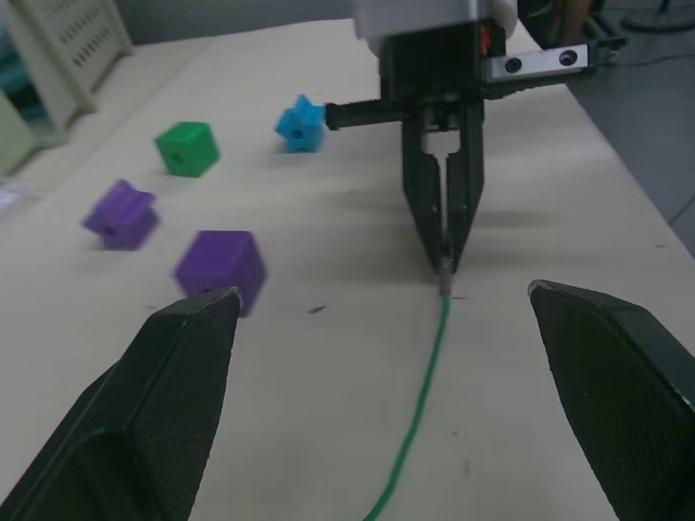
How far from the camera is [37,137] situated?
0.366m

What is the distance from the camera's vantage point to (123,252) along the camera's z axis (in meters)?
0.246

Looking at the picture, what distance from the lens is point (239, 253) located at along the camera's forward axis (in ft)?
0.626

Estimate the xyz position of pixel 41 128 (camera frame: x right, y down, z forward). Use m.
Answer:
(-0.262, -0.112, 0.366)

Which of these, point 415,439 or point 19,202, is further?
point 19,202

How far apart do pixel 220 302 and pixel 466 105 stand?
0.140 meters

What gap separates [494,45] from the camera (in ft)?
0.587

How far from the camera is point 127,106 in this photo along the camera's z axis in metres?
0.427

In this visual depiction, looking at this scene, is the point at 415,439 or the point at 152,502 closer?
the point at 152,502

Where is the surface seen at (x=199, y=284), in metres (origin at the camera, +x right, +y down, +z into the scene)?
(-0.064, 0.011, 0.187)

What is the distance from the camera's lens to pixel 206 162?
30.4 centimetres

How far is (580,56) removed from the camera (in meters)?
0.164

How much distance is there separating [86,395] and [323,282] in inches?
5.74

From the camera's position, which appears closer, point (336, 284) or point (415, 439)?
point (415, 439)

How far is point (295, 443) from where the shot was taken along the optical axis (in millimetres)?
144

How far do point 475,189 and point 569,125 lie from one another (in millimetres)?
149

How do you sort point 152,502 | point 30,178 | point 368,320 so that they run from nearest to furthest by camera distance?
point 152,502, point 368,320, point 30,178

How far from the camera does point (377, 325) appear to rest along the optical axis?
18.0 centimetres

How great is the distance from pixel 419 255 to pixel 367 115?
70mm

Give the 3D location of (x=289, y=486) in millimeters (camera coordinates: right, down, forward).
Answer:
(-18, 71, 132)

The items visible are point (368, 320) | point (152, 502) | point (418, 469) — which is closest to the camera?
point (152, 502)

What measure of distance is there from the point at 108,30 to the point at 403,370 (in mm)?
578

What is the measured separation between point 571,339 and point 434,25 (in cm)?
10.1
